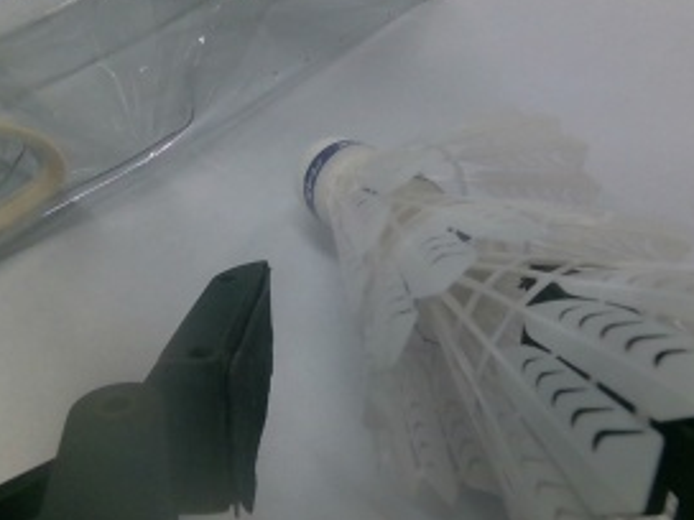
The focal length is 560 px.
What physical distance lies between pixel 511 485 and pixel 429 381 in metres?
0.026

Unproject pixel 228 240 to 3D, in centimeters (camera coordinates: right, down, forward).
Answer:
(-3.8, -0.6, 17.8)

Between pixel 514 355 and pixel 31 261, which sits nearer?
pixel 514 355

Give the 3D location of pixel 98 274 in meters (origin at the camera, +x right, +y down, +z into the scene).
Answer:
(-0.082, 0.005, 0.182)

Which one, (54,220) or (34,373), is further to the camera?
(54,220)

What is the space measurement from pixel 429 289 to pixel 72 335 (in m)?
0.126

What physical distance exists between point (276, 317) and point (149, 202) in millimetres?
78

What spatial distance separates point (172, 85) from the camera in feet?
0.819

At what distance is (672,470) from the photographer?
64 millimetres

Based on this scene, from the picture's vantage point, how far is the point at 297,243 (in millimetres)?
171

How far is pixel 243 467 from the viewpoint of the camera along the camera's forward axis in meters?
0.078

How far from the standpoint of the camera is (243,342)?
7.9 centimetres

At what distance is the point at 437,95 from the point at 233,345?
154 millimetres

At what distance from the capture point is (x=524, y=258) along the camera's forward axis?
0.301 feet

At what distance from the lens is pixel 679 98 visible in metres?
0.174

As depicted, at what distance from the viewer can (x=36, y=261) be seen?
194mm

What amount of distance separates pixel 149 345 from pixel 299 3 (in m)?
0.191

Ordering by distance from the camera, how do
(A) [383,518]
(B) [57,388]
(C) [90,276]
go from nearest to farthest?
(A) [383,518] < (B) [57,388] < (C) [90,276]

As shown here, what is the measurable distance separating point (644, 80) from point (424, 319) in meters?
0.142

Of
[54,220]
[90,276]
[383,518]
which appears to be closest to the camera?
[383,518]

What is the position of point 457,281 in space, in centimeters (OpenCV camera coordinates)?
(1.8, 0.4, 9.0)

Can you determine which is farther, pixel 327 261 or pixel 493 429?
pixel 327 261

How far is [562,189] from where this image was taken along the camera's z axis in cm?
16.0
